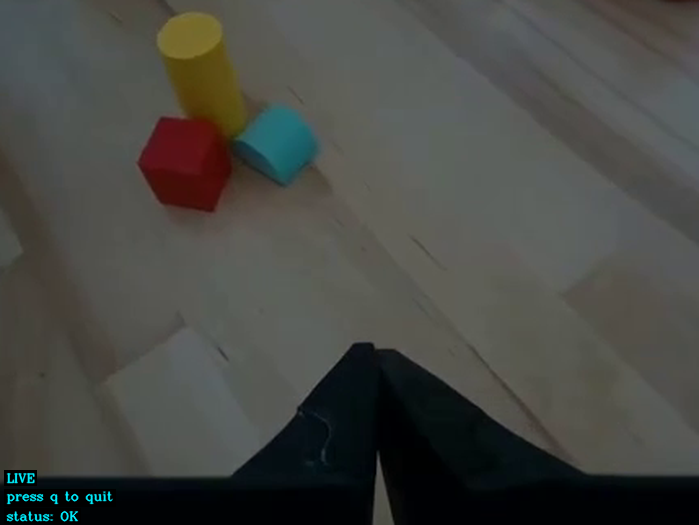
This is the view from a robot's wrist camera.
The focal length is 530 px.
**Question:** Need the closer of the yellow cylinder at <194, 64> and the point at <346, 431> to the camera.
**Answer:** the point at <346, 431>

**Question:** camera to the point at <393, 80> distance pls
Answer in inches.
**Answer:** 11.8 inches

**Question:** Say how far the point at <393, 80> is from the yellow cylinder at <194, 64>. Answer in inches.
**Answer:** 4.6 inches

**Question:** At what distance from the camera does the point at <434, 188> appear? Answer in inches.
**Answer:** 10.4 inches

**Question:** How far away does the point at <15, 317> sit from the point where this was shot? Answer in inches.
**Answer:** 9.2 inches

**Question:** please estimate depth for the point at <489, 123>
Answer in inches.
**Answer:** 11.2 inches

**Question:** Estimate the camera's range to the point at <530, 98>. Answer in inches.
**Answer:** 11.5 inches

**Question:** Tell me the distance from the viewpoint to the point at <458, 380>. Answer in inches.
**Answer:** 8.6 inches

